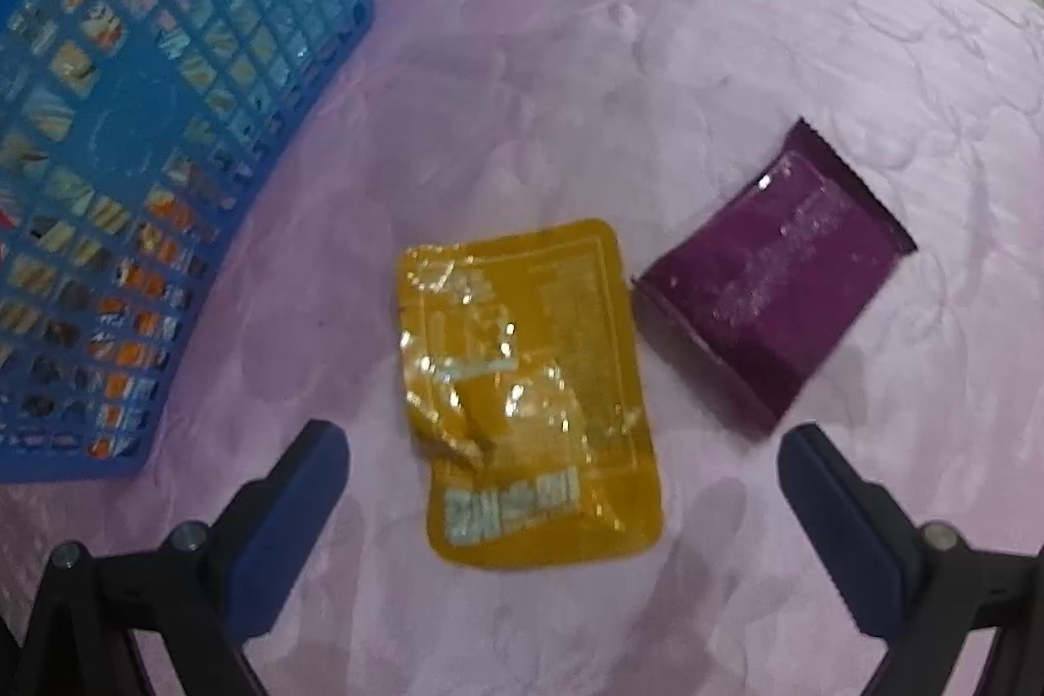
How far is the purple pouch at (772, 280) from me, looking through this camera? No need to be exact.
roughly 12 cm

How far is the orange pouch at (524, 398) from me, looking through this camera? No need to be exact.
roughly 12 cm

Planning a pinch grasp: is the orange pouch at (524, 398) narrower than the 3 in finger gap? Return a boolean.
true

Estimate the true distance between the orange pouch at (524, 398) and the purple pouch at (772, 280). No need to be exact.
roughly 7 cm

